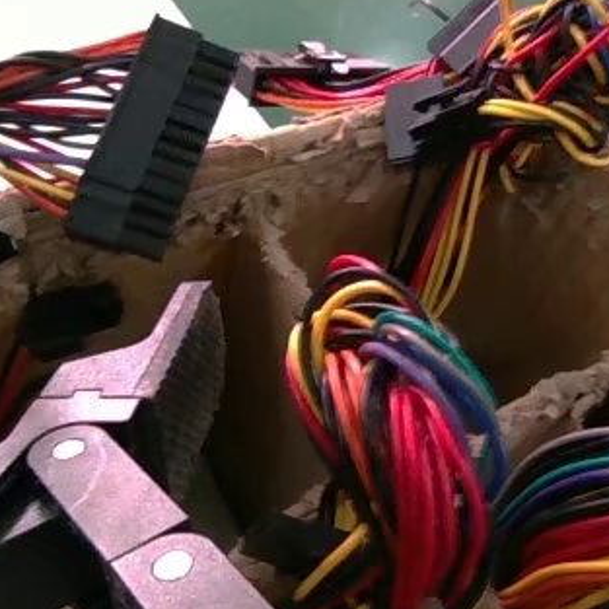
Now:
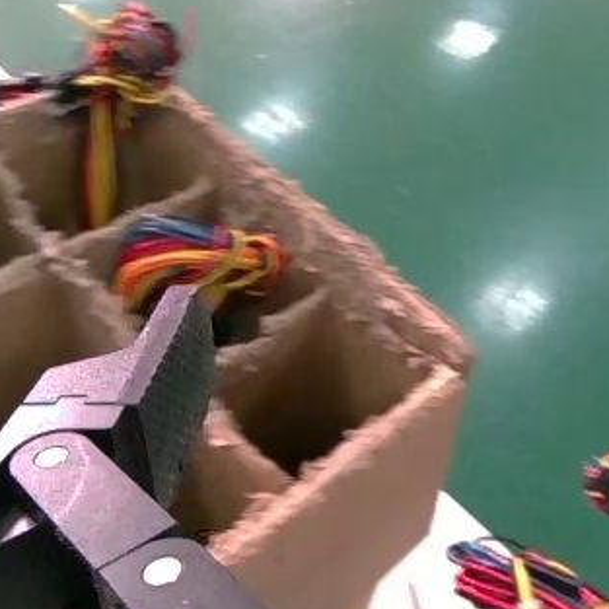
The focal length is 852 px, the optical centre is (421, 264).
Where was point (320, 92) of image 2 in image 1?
hidden
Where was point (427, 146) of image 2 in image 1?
hidden
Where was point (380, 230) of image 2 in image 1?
hidden
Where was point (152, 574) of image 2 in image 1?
on the gripper
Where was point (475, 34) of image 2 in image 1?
out of view
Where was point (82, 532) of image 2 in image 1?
on the gripper
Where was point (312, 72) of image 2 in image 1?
hidden
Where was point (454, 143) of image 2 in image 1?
out of view
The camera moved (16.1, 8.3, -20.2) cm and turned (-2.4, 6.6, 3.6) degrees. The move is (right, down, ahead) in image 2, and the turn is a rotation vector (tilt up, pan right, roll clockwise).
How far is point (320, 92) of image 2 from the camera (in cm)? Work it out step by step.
In image 1: hidden, so can't triangulate
Depth by eye ≈ 192.7 cm
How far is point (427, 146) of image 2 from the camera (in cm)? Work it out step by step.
In image 1: hidden, so can't triangulate
Depth by eye ≈ 193.5 cm
